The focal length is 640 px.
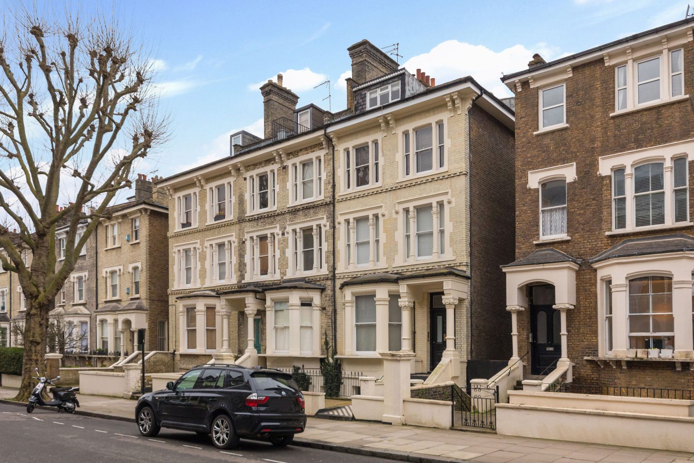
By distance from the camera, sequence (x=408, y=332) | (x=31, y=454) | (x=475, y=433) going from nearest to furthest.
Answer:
(x=31, y=454) < (x=475, y=433) < (x=408, y=332)

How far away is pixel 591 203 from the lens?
1845cm

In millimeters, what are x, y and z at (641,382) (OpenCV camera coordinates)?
(7600, 3890, 16641)

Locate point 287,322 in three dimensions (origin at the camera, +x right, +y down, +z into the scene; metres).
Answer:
(-2.37, 3.59, 25.52)

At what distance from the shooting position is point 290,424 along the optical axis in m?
13.1

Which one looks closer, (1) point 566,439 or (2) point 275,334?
(1) point 566,439

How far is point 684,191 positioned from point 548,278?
165 inches

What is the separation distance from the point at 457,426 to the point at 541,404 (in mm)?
2034

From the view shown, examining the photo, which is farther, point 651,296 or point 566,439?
point 651,296

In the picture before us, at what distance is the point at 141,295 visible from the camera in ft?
112

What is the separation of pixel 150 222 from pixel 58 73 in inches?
517

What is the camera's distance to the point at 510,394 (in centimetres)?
1475

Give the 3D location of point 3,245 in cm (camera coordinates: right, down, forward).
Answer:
(-1247, 50, 2339)

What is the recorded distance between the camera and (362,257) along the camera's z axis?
2431cm

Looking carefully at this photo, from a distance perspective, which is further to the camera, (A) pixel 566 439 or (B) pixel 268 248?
(B) pixel 268 248

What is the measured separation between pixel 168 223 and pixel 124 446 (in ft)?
76.3

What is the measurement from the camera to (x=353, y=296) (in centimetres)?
2350

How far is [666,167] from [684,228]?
172cm

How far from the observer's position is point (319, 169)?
26062 millimetres

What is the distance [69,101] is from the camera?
22688 mm

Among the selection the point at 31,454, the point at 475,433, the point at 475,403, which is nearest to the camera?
the point at 31,454

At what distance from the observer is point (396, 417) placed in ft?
53.1

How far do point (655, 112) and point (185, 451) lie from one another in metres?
14.7
